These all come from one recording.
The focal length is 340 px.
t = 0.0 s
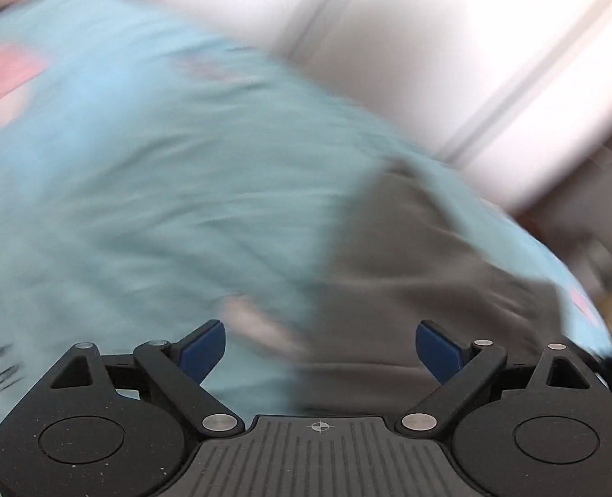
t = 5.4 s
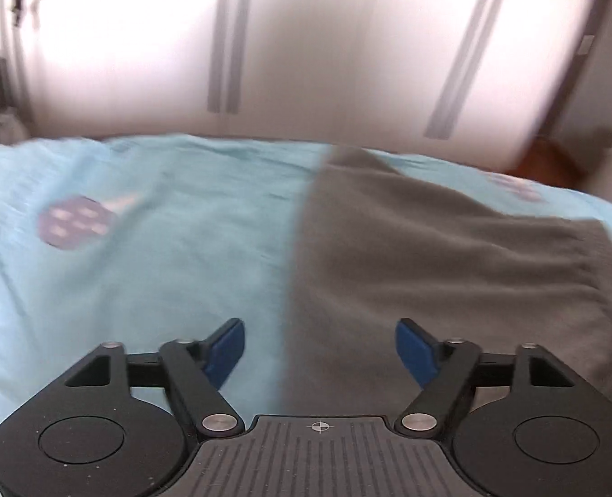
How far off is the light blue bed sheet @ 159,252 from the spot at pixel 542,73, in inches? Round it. about 57 inches
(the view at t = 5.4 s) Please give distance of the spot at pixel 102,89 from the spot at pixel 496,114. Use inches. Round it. about 58 inches
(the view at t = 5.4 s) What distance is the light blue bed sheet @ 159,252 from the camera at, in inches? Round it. about 10 inches
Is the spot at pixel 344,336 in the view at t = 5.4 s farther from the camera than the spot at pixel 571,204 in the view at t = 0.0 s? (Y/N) N
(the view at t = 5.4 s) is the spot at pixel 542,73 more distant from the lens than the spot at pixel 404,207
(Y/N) Y
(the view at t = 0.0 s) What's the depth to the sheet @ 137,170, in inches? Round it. about 9 inches
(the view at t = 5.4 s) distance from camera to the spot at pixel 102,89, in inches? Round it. about 36 inches
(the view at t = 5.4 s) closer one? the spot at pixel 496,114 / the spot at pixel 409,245 the spot at pixel 409,245
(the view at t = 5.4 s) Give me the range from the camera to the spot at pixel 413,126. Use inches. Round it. about 45 inches
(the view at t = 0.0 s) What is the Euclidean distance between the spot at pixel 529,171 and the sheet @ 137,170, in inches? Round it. about 61 inches
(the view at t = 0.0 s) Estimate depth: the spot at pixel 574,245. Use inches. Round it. about 75 inches
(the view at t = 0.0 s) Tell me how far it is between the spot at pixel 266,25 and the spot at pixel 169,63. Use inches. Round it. about 36 inches
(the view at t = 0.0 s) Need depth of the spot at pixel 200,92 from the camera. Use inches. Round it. about 12 inches
